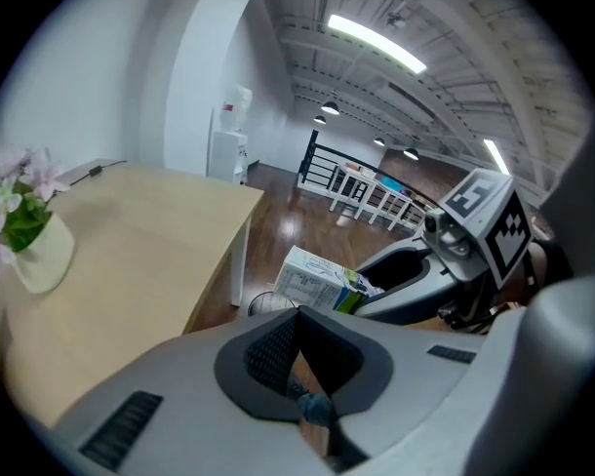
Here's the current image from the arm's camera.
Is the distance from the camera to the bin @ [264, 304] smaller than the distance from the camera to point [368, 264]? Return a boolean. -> false
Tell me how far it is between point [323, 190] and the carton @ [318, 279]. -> approximately 310.9 cm
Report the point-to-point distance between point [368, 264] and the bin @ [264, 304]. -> approximately 89.6 cm
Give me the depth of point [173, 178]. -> approximately 36.0 cm
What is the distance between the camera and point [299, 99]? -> approximately 384.6 cm
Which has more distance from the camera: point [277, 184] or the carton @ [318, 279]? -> point [277, 184]
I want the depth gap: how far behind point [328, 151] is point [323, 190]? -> approximately 40.7 cm
